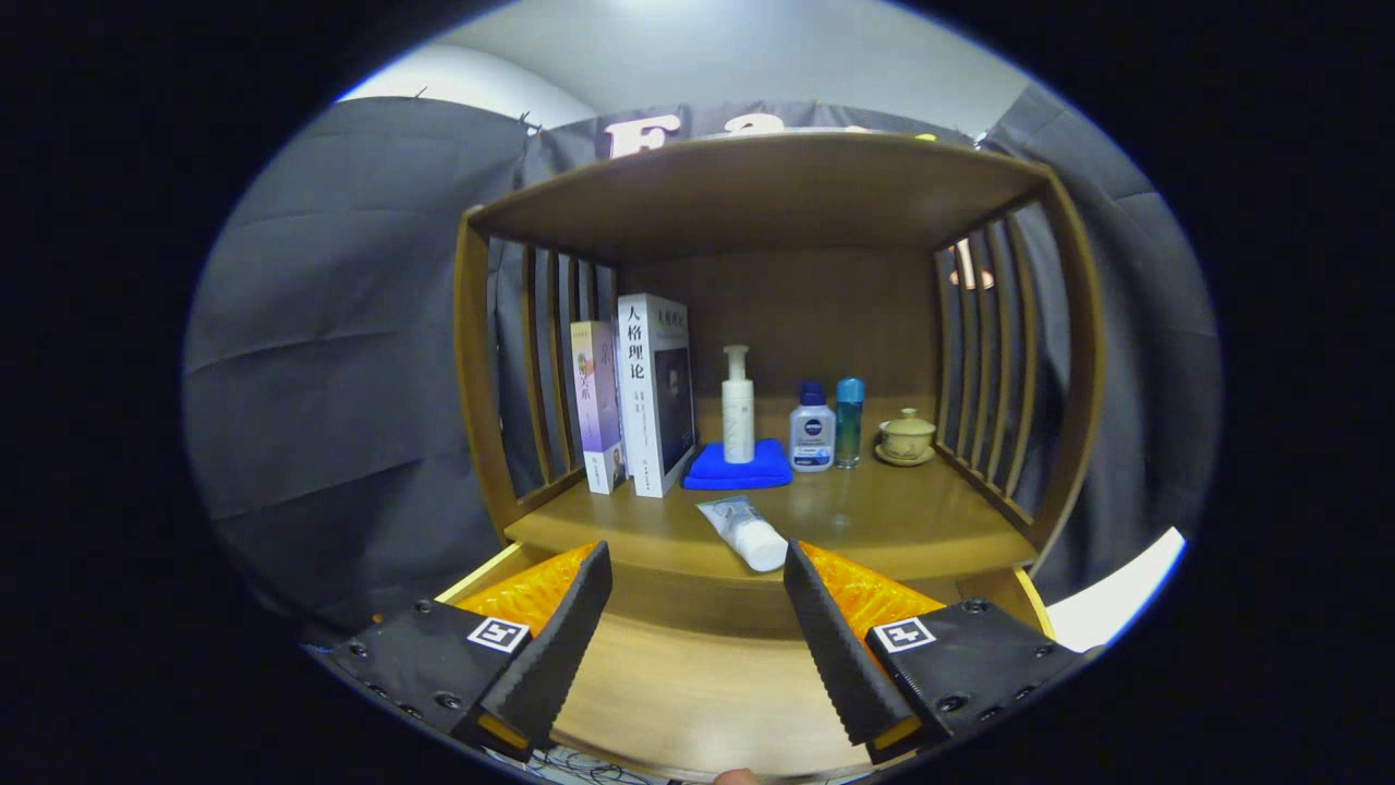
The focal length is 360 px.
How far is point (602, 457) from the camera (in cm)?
41.5
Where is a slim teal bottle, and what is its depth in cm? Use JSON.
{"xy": [850, 388], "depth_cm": 43.1}
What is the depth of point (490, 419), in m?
0.32
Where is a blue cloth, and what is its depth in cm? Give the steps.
Location: (714, 475)
Edge pixels: (689, 469), (785, 461)
Apparent size = sqrt((785 - 689)**2 + (469 - 461)**2) = 96 px
Real size ~ 12.3 cm
Distance from the camera = focal length * real size / apparent size = 360 * 12.3 / 96 = 46.1 cm
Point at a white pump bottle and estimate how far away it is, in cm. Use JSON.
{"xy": [738, 394], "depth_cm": 46.8}
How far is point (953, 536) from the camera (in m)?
0.25
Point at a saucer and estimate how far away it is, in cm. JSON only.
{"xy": [898, 461], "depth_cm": 43.5}
